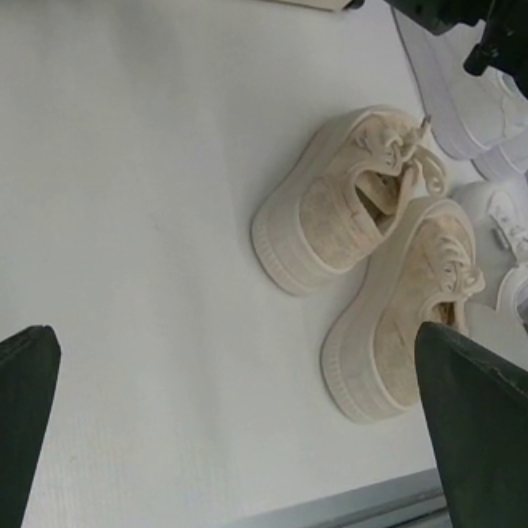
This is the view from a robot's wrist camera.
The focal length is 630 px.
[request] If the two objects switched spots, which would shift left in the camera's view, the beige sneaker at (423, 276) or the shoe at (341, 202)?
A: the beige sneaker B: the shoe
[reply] A
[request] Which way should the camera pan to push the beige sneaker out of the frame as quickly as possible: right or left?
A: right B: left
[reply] B
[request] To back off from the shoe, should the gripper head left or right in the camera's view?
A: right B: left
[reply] B
